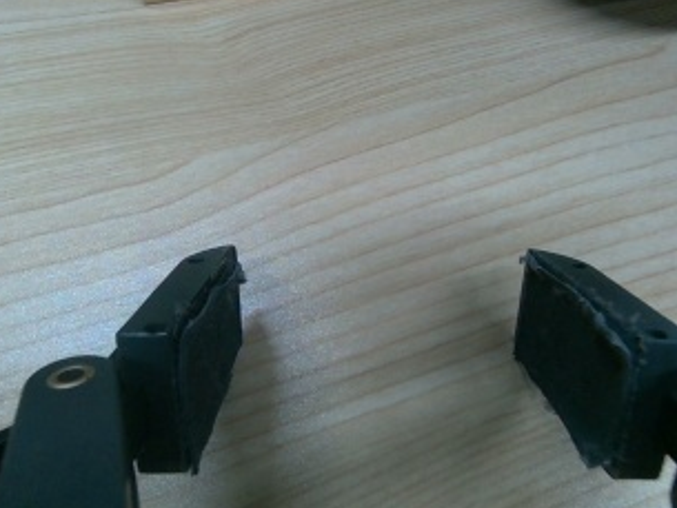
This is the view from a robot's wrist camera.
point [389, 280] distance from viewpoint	11.8 cm
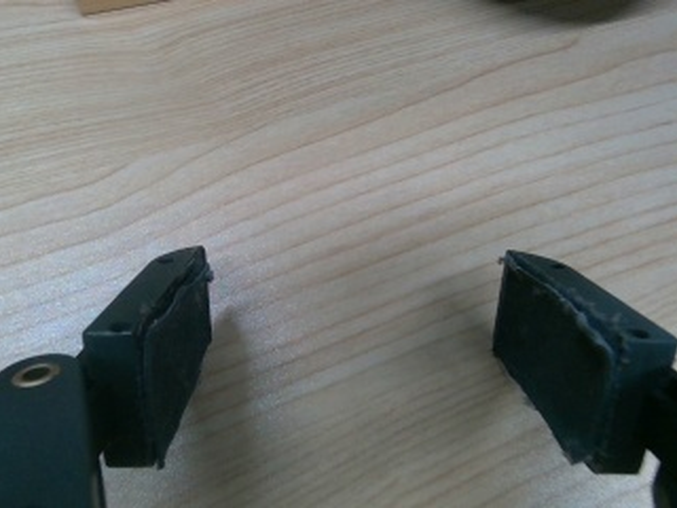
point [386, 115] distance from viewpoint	14.6 cm
